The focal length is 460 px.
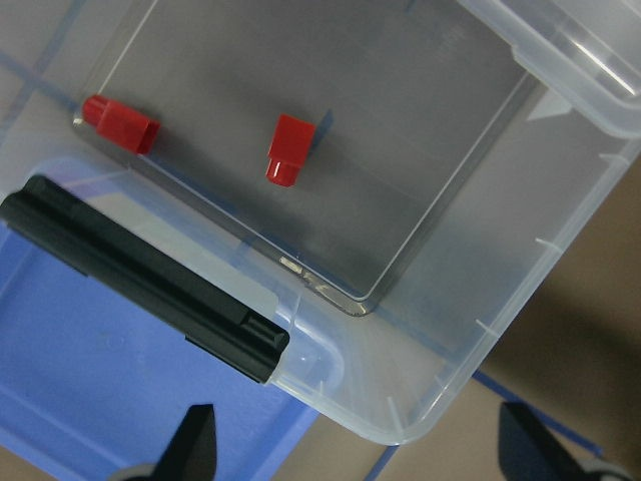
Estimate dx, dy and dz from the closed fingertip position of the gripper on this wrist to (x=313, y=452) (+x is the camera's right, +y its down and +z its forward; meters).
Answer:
(-0.023, 0.160, 0.315)

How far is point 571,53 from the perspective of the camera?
0.339 m

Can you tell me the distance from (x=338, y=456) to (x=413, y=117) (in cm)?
34.7

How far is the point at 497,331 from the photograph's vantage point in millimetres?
274

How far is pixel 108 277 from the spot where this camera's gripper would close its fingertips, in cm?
17.5

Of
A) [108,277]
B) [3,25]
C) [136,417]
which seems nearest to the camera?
[108,277]

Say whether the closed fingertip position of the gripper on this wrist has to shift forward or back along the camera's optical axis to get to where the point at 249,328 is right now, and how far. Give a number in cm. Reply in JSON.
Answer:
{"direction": "forward", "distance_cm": 11.8}

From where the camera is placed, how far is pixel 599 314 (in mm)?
464

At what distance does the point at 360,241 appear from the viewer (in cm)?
44.3

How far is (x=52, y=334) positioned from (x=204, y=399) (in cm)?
15.9

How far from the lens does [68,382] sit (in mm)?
453

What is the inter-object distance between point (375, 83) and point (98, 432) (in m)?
0.433

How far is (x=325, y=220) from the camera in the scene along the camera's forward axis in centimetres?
43.8

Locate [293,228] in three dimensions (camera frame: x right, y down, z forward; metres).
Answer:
(-0.029, -0.010, 0.438)

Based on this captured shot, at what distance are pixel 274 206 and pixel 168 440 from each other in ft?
0.852

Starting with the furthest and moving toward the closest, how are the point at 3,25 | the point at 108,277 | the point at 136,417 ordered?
the point at 136,417, the point at 3,25, the point at 108,277

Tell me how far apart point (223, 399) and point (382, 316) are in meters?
0.178

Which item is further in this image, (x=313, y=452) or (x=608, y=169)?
(x=313, y=452)

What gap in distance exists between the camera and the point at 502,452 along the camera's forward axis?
14.4cm

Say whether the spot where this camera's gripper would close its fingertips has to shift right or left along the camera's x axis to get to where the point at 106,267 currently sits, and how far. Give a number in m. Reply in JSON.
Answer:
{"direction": "left", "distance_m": 0.136}

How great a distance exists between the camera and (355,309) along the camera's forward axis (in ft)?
1.485

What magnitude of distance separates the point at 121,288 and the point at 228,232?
0.175 metres

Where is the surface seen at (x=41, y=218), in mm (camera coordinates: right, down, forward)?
(-159, -12, 259)

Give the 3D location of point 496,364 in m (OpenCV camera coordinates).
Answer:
(0.173, 0.125, 0.467)

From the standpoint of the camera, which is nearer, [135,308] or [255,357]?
[255,357]

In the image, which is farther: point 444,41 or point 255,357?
point 444,41

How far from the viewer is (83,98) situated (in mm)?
414
